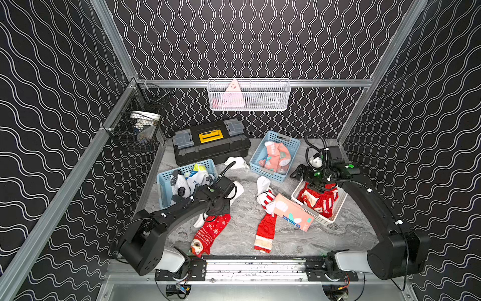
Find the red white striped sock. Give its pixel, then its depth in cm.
(264, 235), 84.4 cm
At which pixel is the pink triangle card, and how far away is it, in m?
(233, 96), 0.913 m
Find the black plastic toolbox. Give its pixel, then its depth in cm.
(226, 138), 98.6 cm
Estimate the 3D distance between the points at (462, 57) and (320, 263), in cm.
83.4
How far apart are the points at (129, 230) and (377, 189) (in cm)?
105.8
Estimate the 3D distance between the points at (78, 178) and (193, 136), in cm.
51.8
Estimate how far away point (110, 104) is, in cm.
78.1
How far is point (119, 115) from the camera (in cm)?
78.0
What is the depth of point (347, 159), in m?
1.194
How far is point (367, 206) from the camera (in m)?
0.486
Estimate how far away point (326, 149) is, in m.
0.651
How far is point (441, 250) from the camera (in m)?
0.607
